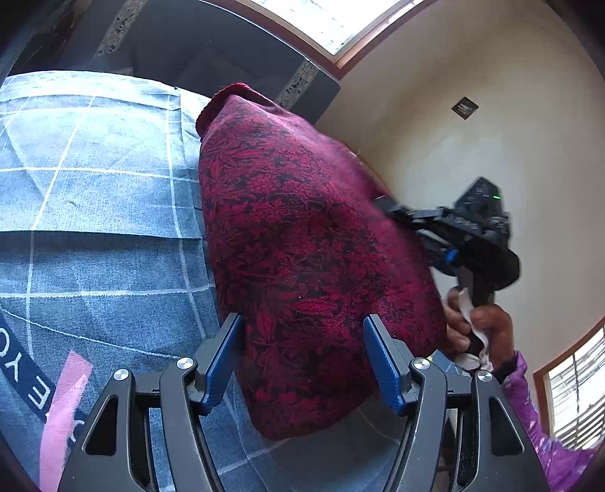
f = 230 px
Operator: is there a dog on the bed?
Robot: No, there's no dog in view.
Operator: How far does the spot at pixel <430, 299> lie from the point of view of this shot in cm? No need to be exact.
Robot: 16 centimeters
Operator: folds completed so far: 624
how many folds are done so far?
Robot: 624 folds
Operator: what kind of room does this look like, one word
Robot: Bedroom
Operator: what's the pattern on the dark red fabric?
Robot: It has a leafy, floral pattern in red and black.
Operator: Can you tell me whether the spot at pixel <461, 244> or the dark red patterned knit garment near <303, 242> is closer to the camera?
Robot: the dark red patterned knit garment near <303, 242>
